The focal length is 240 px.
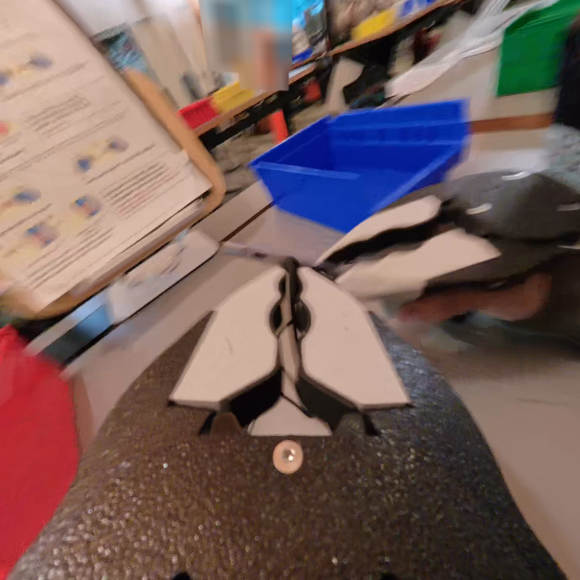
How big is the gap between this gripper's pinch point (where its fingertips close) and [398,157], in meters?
0.422

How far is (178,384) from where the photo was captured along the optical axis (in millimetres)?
67

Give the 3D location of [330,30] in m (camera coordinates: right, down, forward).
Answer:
(0.466, -3.027, 2.833)

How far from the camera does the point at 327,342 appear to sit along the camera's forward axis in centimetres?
8.0

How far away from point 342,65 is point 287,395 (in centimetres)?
360.8

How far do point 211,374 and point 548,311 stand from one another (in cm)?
21.8

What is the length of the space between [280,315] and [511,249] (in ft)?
0.428

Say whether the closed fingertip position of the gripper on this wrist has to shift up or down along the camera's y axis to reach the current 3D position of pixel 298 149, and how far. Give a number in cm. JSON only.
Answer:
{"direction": "up", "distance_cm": 28.3}

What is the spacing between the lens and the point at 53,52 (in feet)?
1.086

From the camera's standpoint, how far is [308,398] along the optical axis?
0.073 meters

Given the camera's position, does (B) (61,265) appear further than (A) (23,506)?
Yes

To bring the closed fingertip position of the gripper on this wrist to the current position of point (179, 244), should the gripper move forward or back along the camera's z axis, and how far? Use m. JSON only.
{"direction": "forward", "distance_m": 0.398}

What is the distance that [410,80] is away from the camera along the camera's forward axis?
2.473 feet

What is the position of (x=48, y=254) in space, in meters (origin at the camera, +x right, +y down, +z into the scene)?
(-0.315, -0.047, 0.318)

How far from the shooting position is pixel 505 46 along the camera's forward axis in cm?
44.7

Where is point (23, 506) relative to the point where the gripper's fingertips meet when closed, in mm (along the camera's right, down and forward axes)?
(-200, 173, 40)

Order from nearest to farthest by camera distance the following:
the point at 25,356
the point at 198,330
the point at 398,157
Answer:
the point at 198,330 → the point at 25,356 → the point at 398,157

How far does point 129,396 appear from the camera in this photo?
64 millimetres

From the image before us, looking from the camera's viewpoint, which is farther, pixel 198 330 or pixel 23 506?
pixel 23 506

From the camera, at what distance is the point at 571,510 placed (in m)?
0.137

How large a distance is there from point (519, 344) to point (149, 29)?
7492 millimetres

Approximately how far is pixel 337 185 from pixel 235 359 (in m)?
0.295

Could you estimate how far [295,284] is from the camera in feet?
0.391

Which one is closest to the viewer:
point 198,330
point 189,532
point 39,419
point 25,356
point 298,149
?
point 189,532

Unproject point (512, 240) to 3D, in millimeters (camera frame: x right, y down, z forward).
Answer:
(122, -27, 134)

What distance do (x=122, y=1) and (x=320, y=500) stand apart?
298.11 inches

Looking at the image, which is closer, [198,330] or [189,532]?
[189,532]
